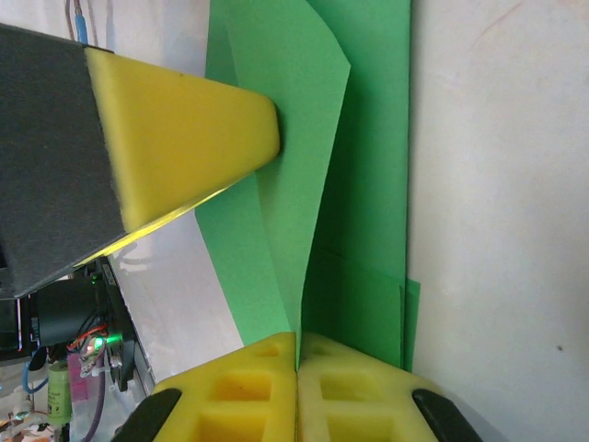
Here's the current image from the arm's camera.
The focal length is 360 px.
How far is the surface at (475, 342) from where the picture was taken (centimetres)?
6.5 centimetres.
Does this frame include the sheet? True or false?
True.
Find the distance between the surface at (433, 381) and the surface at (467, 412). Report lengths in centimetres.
0.8 centimetres.
